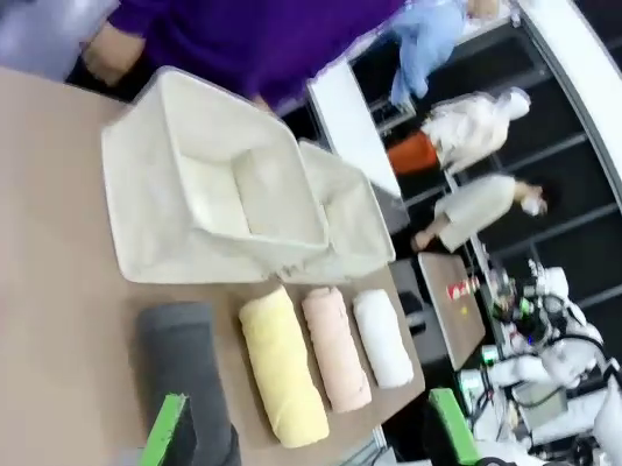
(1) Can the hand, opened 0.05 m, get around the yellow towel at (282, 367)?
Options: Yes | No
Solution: No
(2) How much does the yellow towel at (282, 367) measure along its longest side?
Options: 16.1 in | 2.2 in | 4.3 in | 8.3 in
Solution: 8.3 in
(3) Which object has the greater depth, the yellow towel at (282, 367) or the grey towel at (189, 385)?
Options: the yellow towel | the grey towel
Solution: the yellow towel
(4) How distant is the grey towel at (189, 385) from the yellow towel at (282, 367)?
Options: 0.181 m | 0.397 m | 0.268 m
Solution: 0.181 m
